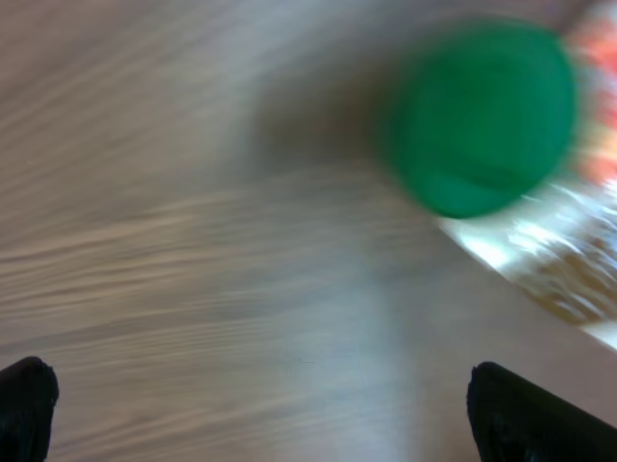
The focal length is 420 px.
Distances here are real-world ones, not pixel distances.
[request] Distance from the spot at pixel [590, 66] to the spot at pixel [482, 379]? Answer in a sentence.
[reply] The segment joining the spot at pixel [482, 379] and the spot at pixel [590, 66] has a length of 0.16 m.
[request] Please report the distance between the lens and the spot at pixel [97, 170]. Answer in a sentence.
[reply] The camera sees the spot at pixel [97, 170] at a depth of 0.24 m.
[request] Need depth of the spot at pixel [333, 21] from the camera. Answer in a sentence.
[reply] From the viewpoint of this photo, the spot at pixel [333, 21] is 0.21 m away.
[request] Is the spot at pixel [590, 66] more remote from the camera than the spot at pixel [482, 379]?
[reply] yep
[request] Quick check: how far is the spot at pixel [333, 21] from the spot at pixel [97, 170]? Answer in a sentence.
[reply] The distance separating the spot at pixel [333, 21] and the spot at pixel [97, 170] is roughly 0.16 m.
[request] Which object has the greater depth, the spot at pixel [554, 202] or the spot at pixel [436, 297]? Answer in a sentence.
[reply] Seen from the camera, of the spot at pixel [554, 202] and the spot at pixel [436, 297] the further one is the spot at pixel [436, 297].
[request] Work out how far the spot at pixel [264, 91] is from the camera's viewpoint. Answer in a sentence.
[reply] The image puts the spot at pixel [264, 91] at a depth of 0.22 m.
